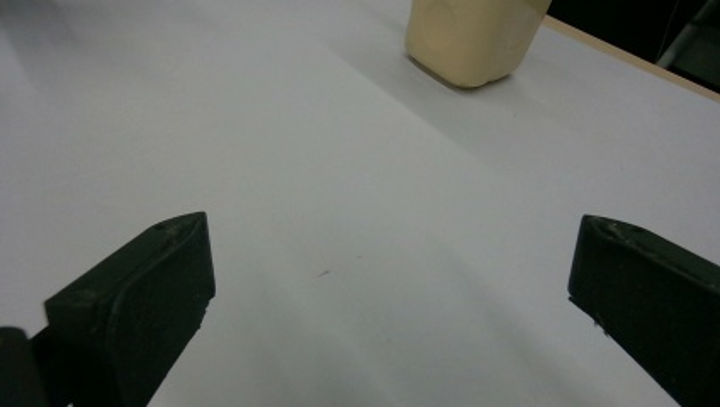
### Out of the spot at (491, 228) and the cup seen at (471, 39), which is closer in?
spot at (491, 228)

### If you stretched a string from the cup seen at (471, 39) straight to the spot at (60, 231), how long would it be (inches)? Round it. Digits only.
11

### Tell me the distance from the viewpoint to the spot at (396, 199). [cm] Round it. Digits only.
21

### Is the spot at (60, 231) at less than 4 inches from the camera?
Nope

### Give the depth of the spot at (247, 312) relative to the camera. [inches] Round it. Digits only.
6

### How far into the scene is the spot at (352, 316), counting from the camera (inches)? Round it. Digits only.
6

